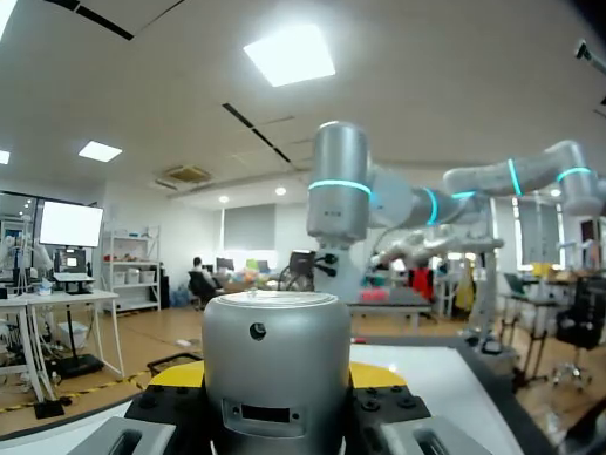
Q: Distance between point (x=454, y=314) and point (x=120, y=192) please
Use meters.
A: approx. 6.98 metres
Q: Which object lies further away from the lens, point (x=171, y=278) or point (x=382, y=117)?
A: point (x=171, y=278)
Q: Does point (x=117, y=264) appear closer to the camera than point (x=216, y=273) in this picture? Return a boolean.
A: true
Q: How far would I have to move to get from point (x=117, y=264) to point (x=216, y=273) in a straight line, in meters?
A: approx. 2.38 metres
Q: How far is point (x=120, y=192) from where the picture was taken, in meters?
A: approx. 3.98 metres
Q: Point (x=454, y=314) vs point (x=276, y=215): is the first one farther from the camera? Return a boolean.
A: false
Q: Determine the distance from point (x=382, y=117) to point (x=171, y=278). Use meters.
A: approx. 5.04 metres
